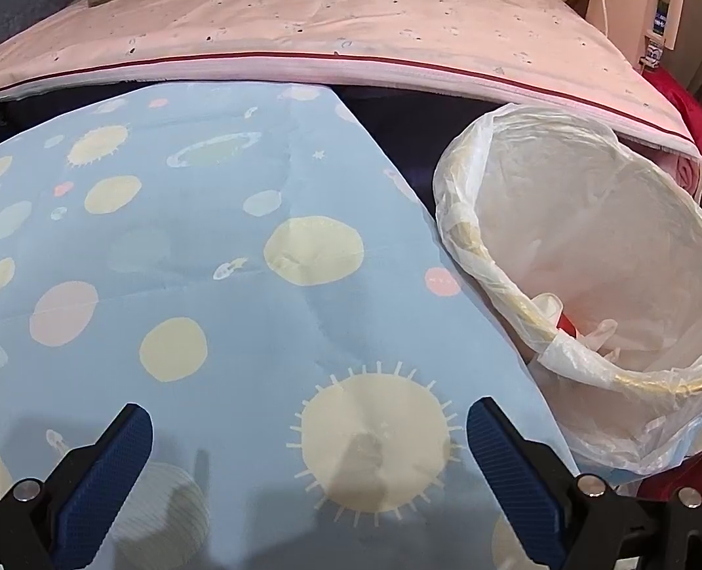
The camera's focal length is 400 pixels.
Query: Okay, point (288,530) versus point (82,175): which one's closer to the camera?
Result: Point (288,530)
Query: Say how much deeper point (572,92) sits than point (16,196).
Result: Approx. 60 millimeters
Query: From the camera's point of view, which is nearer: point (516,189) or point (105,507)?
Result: Point (105,507)
